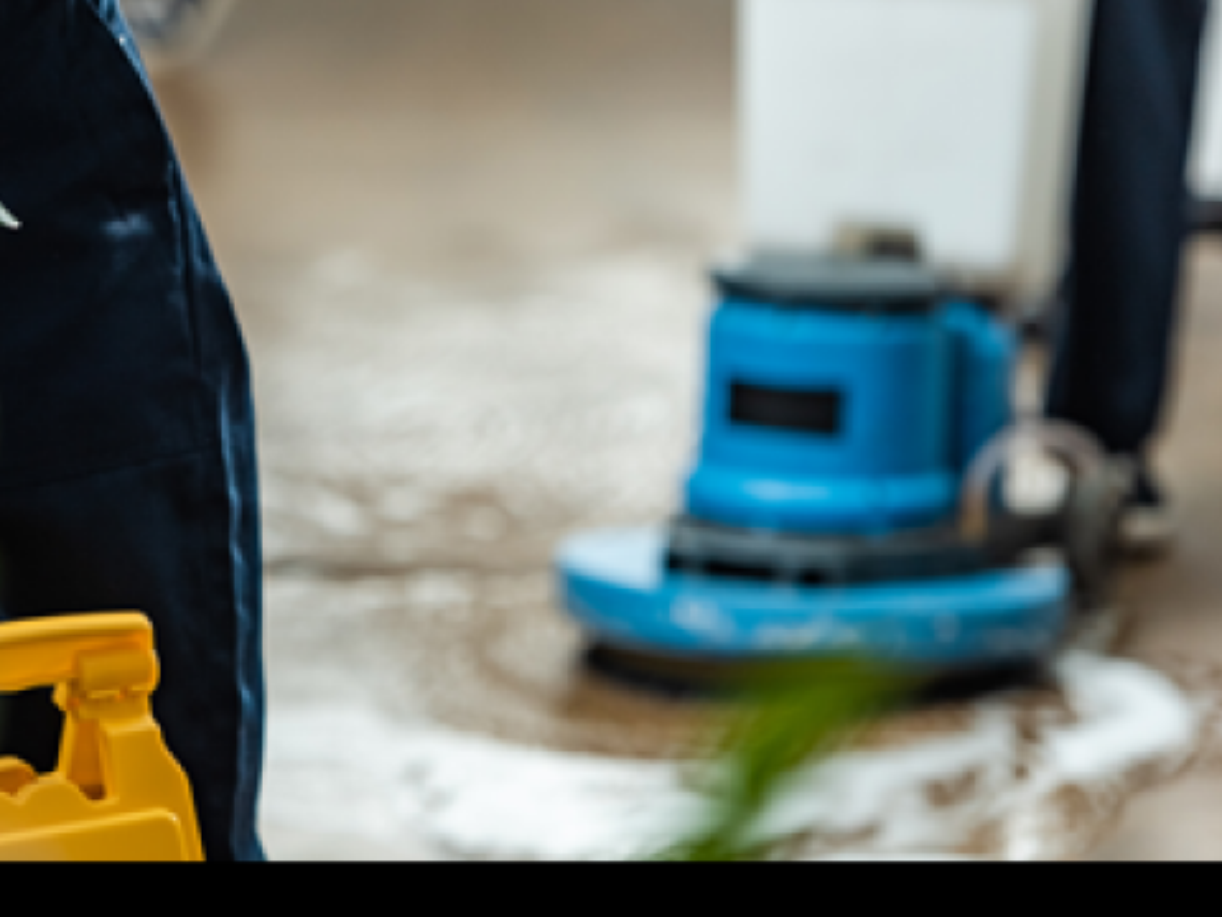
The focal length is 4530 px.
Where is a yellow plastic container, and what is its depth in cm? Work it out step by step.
Location: (92, 755)
Endpoints: (49, 620), (70, 859)
Span in the image = sqrt((70 - 49)^2 + (859 - 620)^2) = 240 px
Real span: about 12.3 cm
Depth = focal length * real span / span in the image = 4530 * 12.3 / 240 = 232.2 cm
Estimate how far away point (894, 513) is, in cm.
430.1
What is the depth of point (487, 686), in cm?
439.2
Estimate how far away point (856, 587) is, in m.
4.279
